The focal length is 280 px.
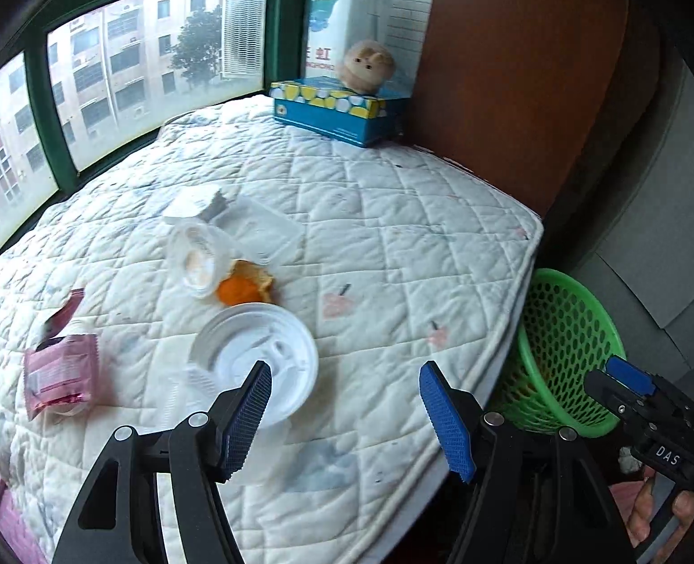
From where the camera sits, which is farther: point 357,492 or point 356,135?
point 356,135

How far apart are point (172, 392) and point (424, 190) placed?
375 millimetres

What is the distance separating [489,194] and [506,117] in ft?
0.44

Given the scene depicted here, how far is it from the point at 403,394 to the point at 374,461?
0.177ft

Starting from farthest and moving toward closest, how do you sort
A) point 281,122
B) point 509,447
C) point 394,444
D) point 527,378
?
point 281,122 → point 527,378 → point 394,444 → point 509,447

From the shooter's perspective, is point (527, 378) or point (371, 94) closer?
point (527, 378)

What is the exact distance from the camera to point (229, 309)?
20.2 cm

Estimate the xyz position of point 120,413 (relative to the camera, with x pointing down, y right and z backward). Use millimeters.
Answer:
(103, -184, -148)

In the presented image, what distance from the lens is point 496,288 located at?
262mm

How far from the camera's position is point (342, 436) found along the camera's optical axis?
0.17 meters

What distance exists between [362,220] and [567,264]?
2.240 feet

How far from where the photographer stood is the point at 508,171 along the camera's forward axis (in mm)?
378

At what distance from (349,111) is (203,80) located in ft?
1.48

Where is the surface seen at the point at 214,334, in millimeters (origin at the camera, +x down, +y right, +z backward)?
(41, -106, -199)

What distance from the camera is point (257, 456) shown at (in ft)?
0.50

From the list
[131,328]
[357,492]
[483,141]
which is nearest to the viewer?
[357,492]

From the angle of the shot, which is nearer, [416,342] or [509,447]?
[509,447]

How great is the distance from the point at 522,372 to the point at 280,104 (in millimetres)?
588

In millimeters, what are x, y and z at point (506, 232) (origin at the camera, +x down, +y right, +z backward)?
(-70, 215, -326)

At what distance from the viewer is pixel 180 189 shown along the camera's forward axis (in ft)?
1.08

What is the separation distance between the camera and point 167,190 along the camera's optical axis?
1.076ft

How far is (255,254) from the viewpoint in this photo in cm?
26.1

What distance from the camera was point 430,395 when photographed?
0.10 metres
